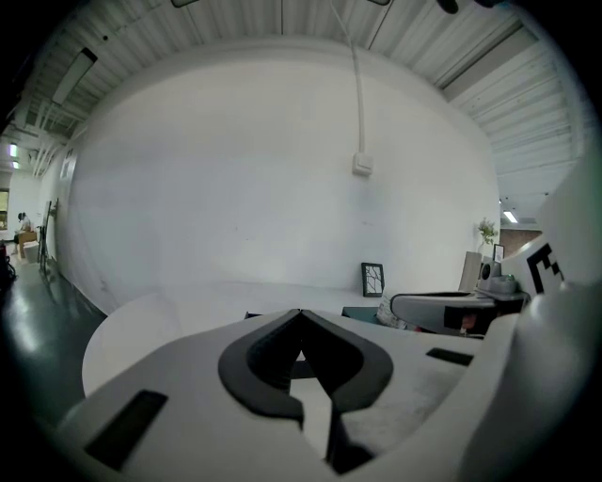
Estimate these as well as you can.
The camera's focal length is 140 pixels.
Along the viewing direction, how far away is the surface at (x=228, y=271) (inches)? 22.4 inches
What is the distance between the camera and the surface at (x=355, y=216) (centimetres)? 60.5 centimetres
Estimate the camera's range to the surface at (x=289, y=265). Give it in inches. 23.3 inches
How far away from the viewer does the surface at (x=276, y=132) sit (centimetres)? 54.4 centimetres
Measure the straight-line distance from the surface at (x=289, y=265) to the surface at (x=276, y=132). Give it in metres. 0.597 metres
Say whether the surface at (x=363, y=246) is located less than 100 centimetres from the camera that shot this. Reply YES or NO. YES
